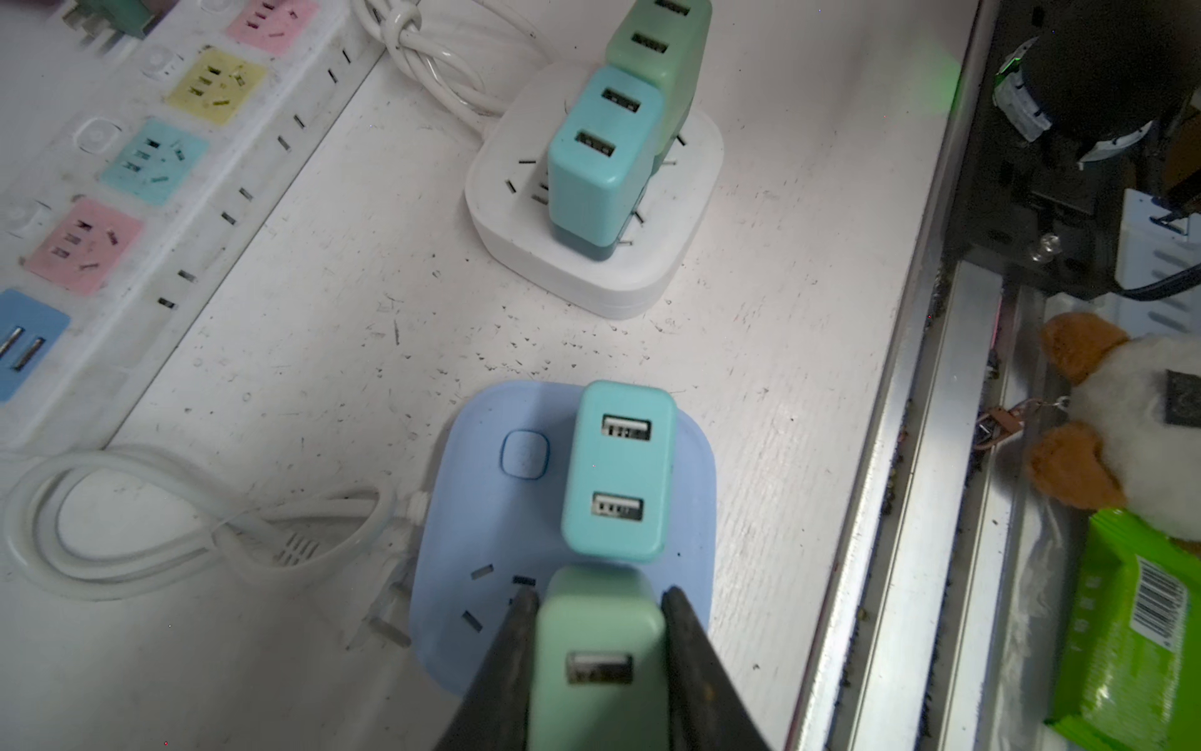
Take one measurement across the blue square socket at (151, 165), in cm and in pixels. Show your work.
True size ≈ 3.3 cm
Edge pixels: (130, 193), (181, 129)
Size in pixels = √((181 - 130)² + (193 - 129)²) = 82 px
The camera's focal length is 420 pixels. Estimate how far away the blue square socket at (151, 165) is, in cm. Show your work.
Depth = focal length × true size / size in pixels = 420 × 3.3 / 82 = 16.9 cm
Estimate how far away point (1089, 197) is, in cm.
20.0
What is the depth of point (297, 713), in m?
0.153
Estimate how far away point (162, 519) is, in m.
0.170
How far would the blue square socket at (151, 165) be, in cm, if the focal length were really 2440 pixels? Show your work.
Depth = focal length × true size / size in pixels = 2440 × 3.3 / 82 = 98.2 cm
